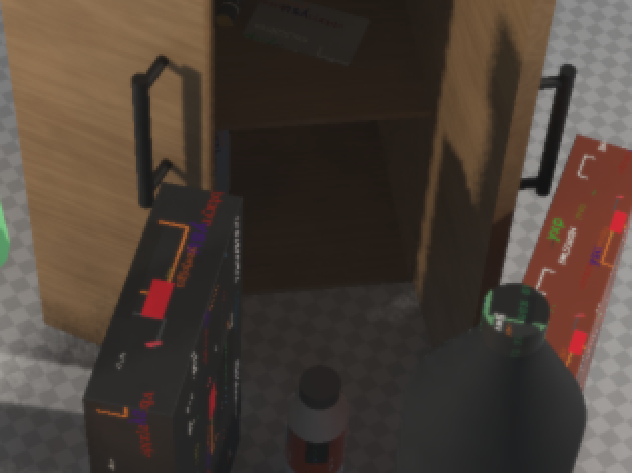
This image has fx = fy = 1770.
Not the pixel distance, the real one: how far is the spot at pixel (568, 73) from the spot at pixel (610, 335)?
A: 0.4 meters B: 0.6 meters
A

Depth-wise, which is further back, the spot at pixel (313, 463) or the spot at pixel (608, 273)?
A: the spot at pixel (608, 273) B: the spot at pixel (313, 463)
B

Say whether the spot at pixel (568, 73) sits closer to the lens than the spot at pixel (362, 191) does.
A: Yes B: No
A

